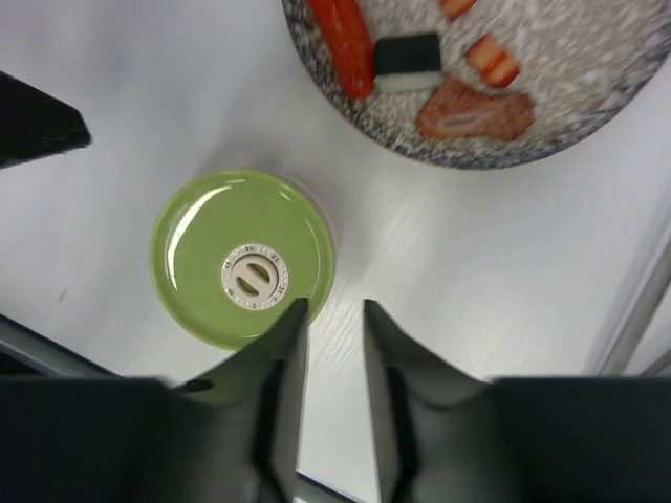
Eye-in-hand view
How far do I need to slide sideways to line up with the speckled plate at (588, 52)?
17.3 cm to the right.
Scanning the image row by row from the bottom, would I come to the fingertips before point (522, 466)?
No.
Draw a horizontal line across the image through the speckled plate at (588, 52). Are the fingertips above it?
No.
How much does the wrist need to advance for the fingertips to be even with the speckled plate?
20.3 cm.
